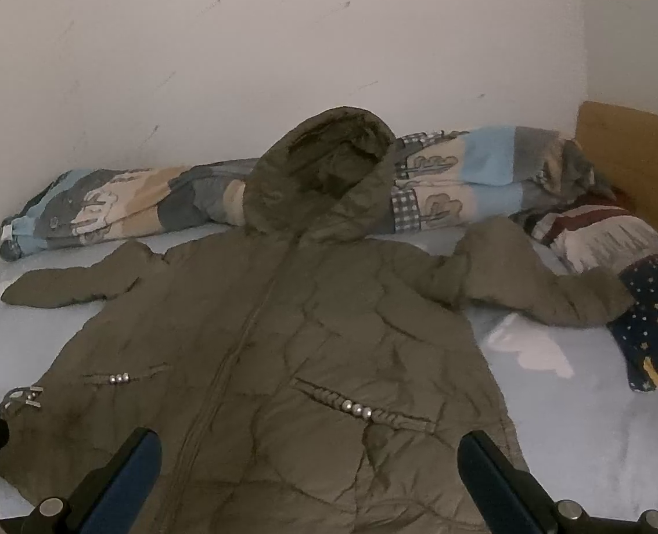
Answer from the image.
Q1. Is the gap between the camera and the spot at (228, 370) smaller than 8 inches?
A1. no

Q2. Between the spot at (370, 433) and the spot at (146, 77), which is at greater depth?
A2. the spot at (146, 77)

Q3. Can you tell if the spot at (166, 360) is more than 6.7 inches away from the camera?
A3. yes

